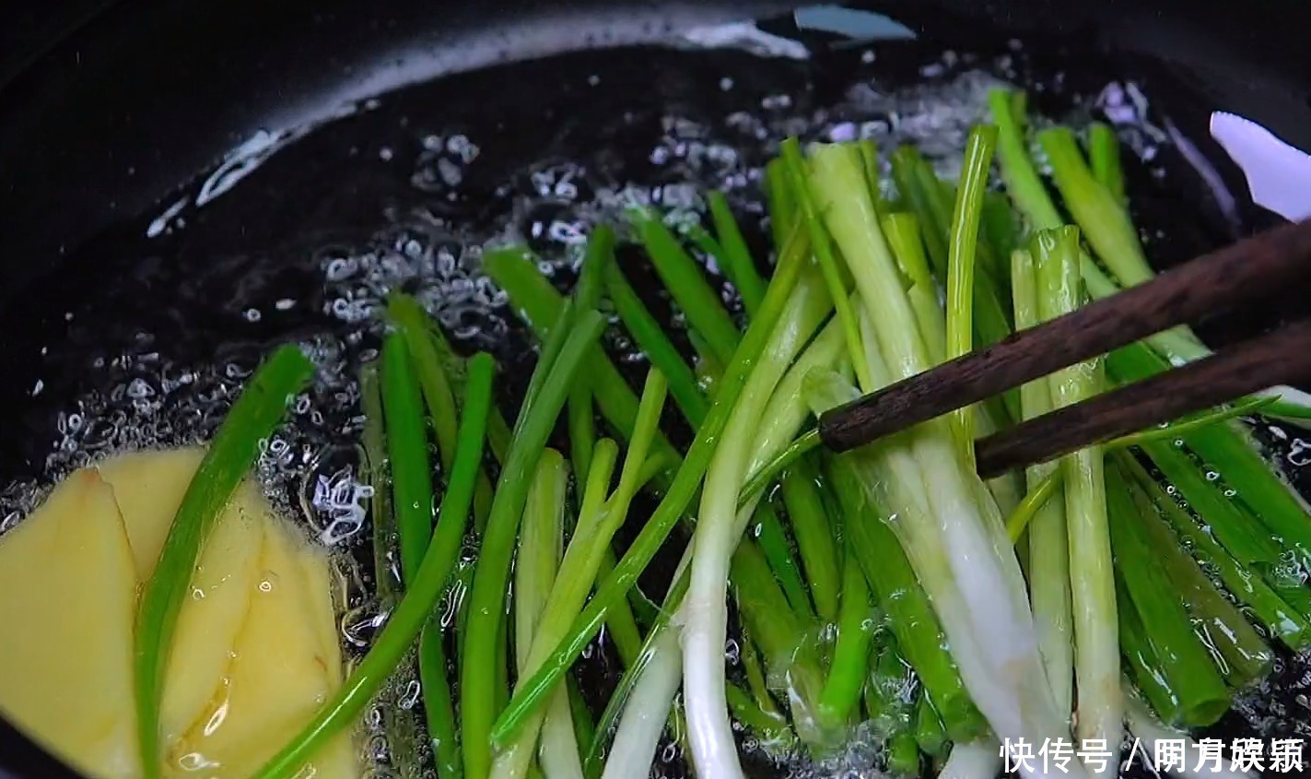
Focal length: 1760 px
What's farther from the viewpoint: point (335, 448) or point (83, 611)?
point (335, 448)
Does the gap between the lens and the green onion located at (1082, 506) exceed 60cm? Write 1 for yes and 0 for no.
0
How far off is point (35, 451) from whoever took this picture in cm?
33.0cm
Estimate depth: point (1234, 620). Measure in cm.
29.4cm
